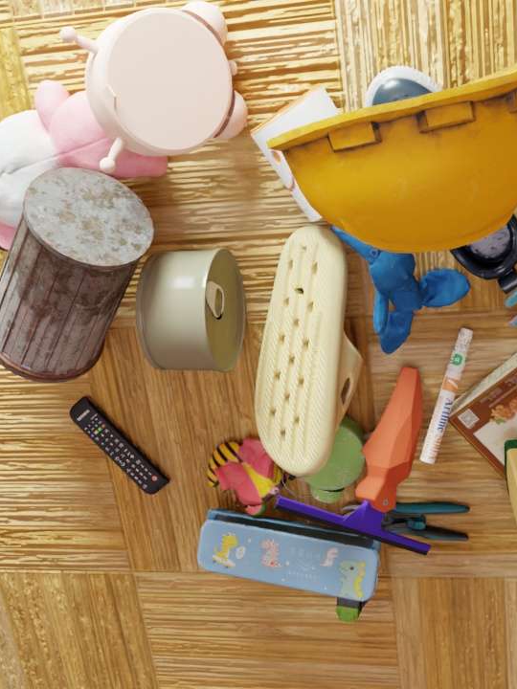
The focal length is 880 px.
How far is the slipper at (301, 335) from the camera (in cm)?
92.8
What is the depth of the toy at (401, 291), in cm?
87.5
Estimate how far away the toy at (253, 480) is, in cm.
101.4
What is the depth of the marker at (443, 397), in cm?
92.2
